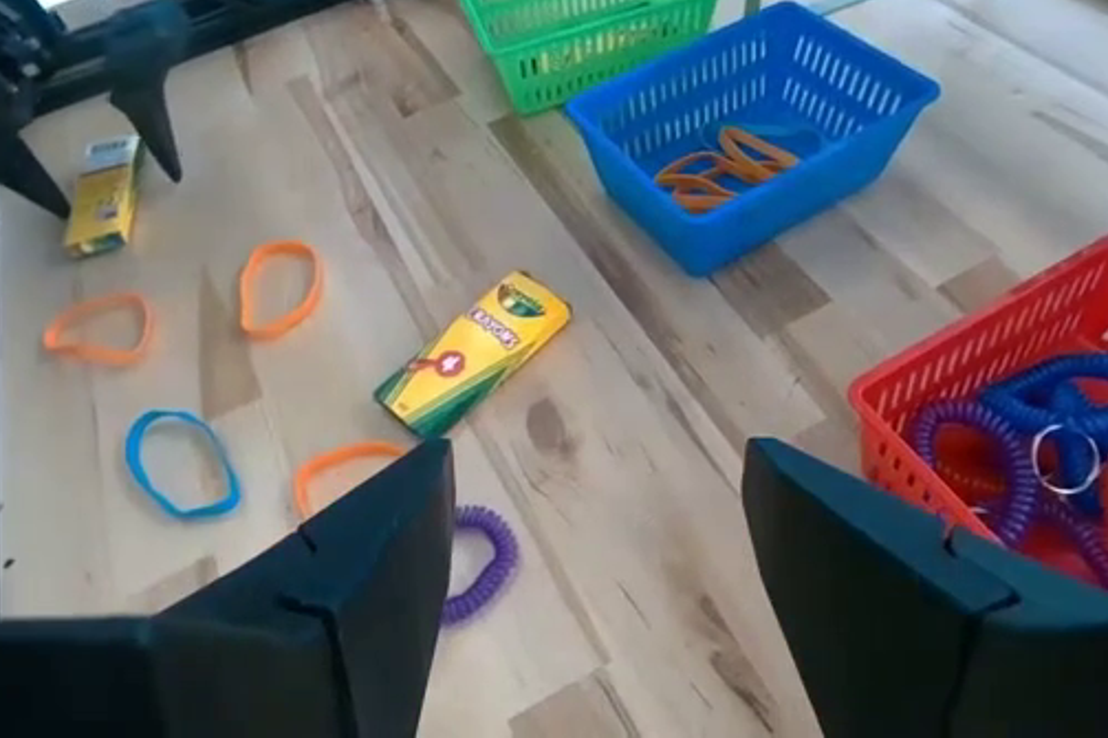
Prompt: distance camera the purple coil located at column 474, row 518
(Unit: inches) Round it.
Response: 12 in.

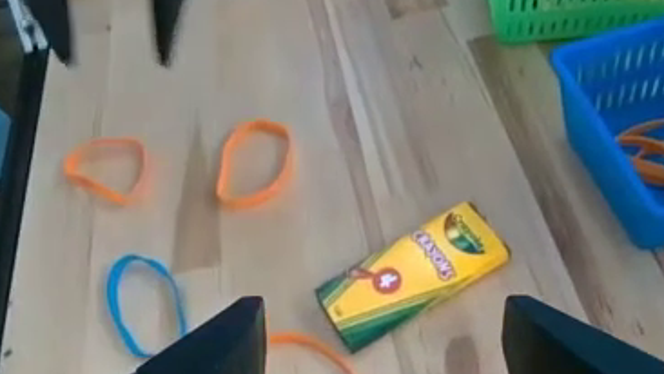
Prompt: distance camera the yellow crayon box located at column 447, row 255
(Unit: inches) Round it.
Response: 12 in.

